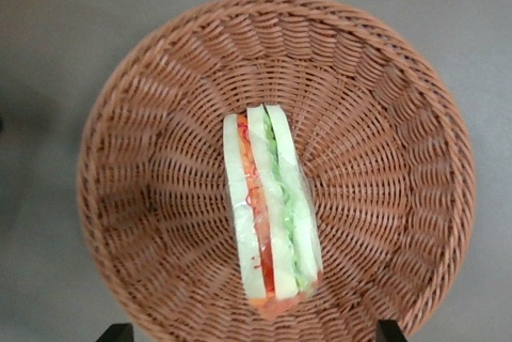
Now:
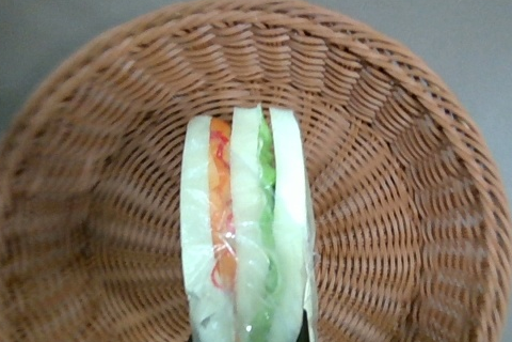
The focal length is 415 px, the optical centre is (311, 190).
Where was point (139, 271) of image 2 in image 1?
[191, 218]
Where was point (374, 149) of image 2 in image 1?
[359, 96]
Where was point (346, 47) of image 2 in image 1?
[321, 20]
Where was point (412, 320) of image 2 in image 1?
[408, 228]
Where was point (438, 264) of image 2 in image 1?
[422, 181]
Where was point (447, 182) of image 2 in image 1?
[416, 113]
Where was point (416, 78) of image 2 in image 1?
[378, 35]
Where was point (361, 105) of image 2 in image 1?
[343, 63]
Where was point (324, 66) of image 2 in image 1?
[309, 37]
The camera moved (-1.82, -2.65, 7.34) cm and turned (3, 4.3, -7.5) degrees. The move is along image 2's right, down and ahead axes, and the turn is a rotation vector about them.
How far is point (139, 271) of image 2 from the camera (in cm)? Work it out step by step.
Same point in image 1: (191, 218)
Lens distortion: small
With the camera's turn undone = (191, 218) rotated by (-3, -4.3, 7.5) degrees = (152, 222)
Parallax in y = 222 − 271 = -49 px
Pixels from centre = 222 − 190 = 32 px
Depth = (focal length × move down − pixels from centre × move ahead) / parallax = (415 × (-2.65) − 32 × 7.34) / (-49) = (-1099.75 − 234.88) / (-49) = -1334.63 / (-49) = 27.2 cm
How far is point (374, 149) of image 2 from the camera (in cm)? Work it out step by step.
Same point in image 1: (359, 96)
Lens distortion: small
With the camera's turn undone = (359, 96) rotated by (-3, -4.3, 7.5) degrees = (338, 124)
Parallax in x = 338 − 374 = -36 px
Pixels from centre = 338 − 311 = 27 px
Depth = (focal length × move right − pixels from centre × move ahead) / parallax = (415 × (-1.82) − 27 × 7.34) / (-36) = (-755.3 − 198.18) / (-36) = -953.48 / (-36) = 26.5 cm
